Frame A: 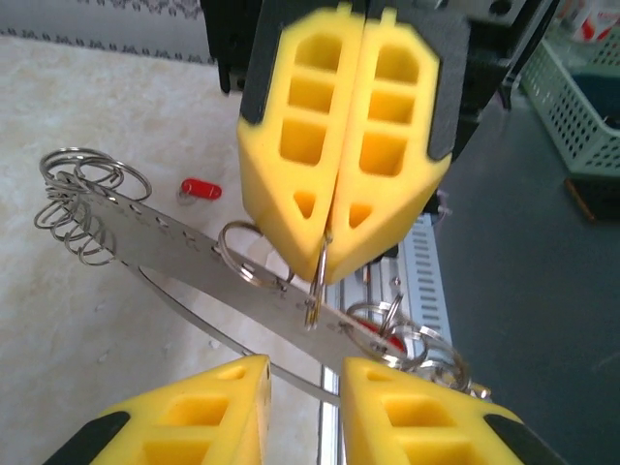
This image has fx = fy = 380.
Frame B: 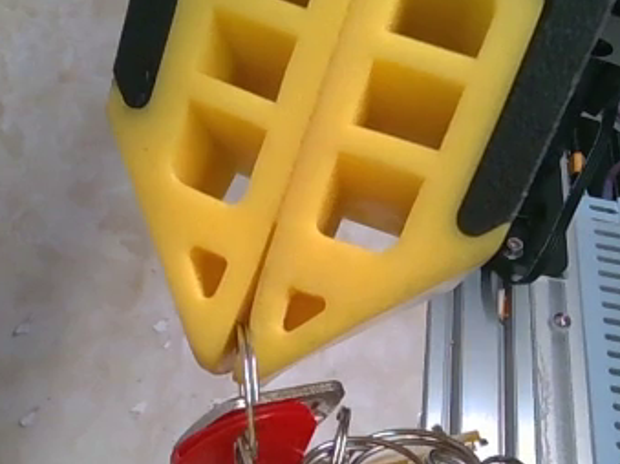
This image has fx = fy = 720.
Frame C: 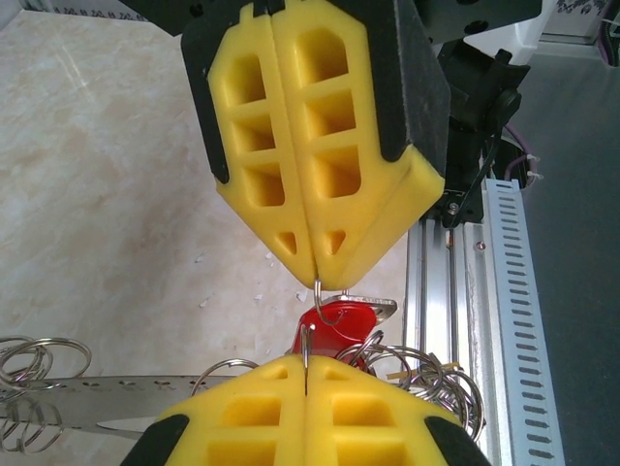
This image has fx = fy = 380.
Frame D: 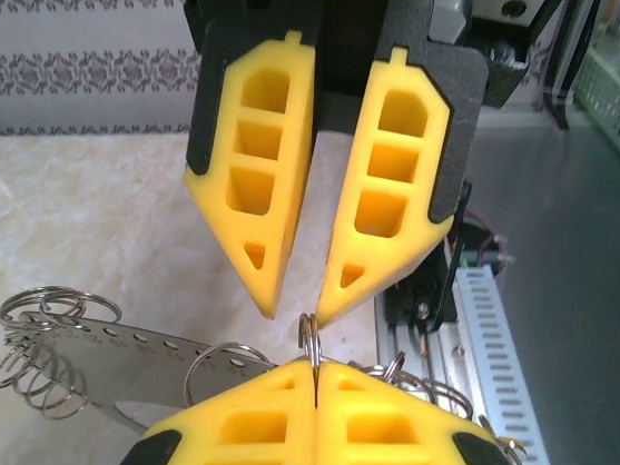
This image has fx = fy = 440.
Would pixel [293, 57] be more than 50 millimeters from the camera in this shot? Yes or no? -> Yes
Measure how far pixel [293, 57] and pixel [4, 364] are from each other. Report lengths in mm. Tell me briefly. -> Roughly 464 millimeters.
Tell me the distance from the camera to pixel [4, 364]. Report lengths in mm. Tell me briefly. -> Roughly 421 millimeters.
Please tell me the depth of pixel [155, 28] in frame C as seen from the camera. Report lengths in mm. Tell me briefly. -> Somewhere near 651 millimeters.
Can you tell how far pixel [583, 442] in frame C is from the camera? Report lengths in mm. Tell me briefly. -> Close to 307 millimeters.
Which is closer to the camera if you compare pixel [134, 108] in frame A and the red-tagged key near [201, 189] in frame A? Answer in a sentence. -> That's the red-tagged key near [201, 189] in frame A.
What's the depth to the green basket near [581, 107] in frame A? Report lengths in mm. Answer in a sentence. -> The depth is 535 millimeters.
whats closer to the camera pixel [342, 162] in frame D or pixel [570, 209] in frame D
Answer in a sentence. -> The nearer one is pixel [570, 209] in frame D.
